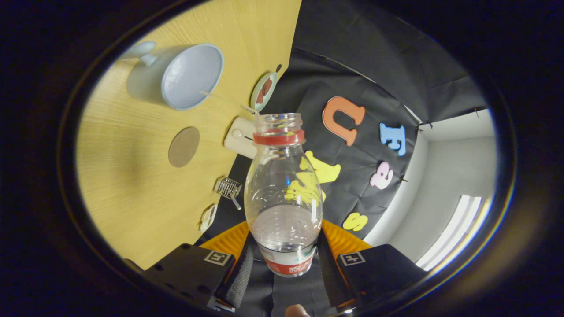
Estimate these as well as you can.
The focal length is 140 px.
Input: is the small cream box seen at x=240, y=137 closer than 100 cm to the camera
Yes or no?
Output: yes
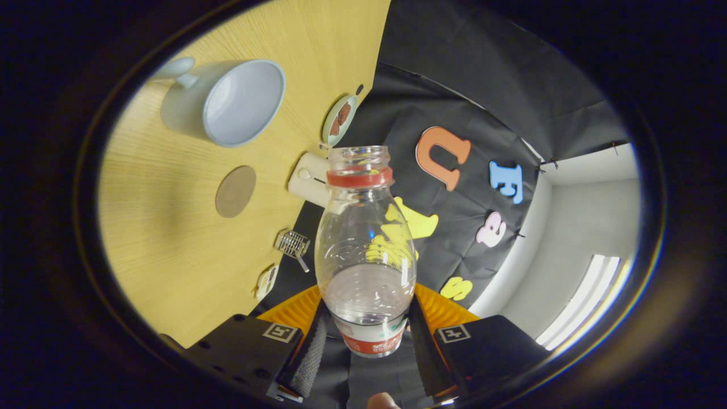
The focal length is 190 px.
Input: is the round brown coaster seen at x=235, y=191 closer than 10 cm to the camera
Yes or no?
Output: no
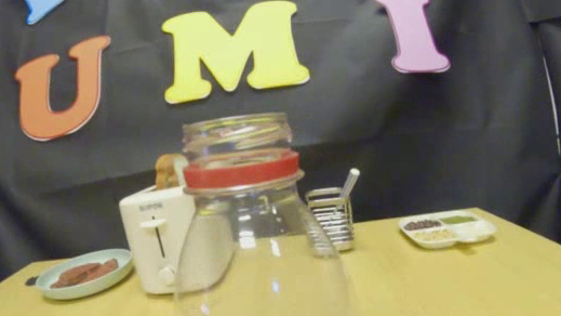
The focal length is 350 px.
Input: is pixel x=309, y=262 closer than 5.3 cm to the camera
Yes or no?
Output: no
